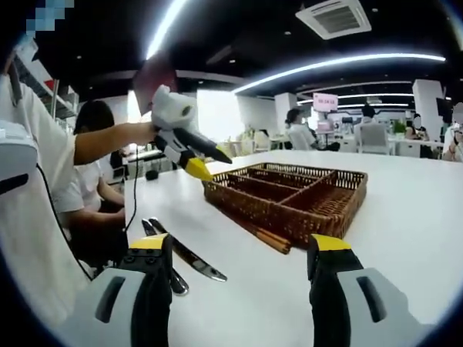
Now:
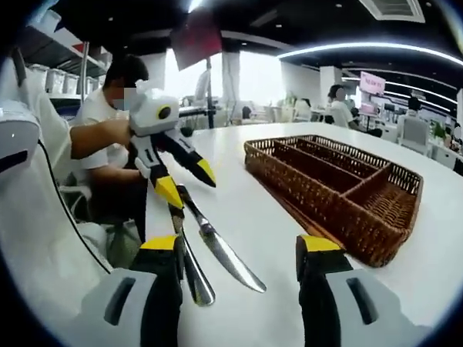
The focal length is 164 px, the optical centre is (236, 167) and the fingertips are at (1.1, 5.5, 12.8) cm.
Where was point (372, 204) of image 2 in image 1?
[317, 207]
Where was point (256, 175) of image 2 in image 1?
[215, 203]
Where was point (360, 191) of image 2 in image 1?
[297, 198]
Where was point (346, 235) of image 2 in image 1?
[290, 233]
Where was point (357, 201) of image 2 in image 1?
[297, 206]
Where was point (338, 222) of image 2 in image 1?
[281, 225]
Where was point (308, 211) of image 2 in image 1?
[257, 222]
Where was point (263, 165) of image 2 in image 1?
[219, 195]
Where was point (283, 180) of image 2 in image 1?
[234, 203]
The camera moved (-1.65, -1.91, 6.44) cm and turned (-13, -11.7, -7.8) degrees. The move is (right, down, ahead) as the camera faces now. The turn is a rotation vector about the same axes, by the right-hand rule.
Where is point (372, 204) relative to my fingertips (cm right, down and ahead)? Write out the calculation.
Match in image 1: (317, 207)
Lens distortion: too large to triangulate
Depth by eye ≈ 19.4 cm
Right of the camera ≈ 22.2 cm
Down from the camera ≈ 6.0 cm
From the fingertips = (right, down, depth) - fingertips = (22.2, 6.0, 19.4) - (1.1, 5.5, 12.8) = (21.1, 0.5, 6.6) cm
If I closed now, would that point be between the fingertips? no
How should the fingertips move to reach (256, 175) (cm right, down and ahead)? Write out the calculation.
Match in image 1: (215, 203)
Lens distortion: too large to triangulate
Depth by eye ≈ 32.0 cm
Right of the camera ≈ 4.0 cm
Down from the camera ≈ 1.4 cm
From the fingertips = (right, down, depth) - fingertips = (4.0, 1.4, 32.0) - (1.1, 5.5, 12.8) = (2.9, -4.1, 19.2) cm
If I closed now, would that point be between the fingertips? no
